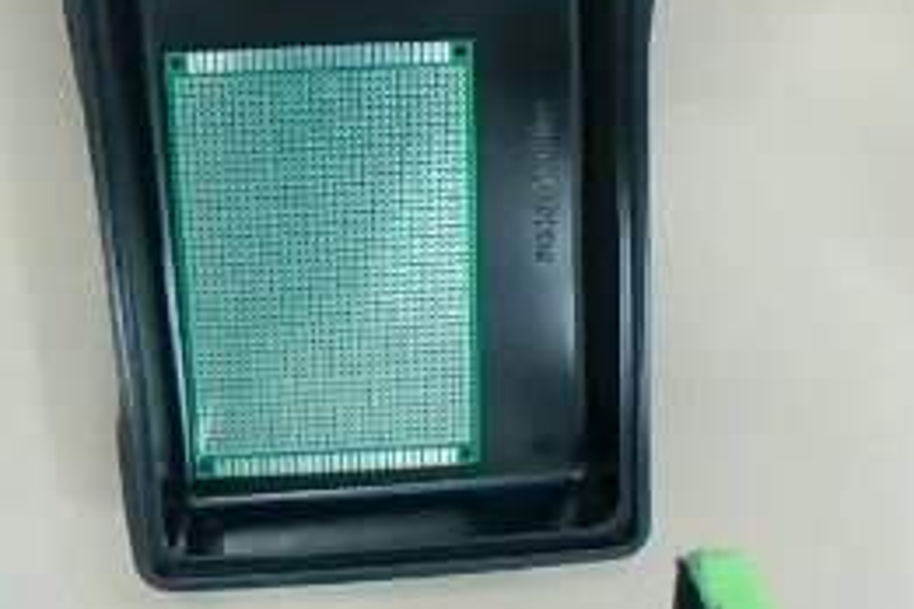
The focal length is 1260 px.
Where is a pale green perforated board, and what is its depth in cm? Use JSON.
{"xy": [323, 162], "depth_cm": 32.6}
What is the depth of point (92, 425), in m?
0.34
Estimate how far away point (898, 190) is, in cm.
33.8
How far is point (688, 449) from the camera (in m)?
0.35
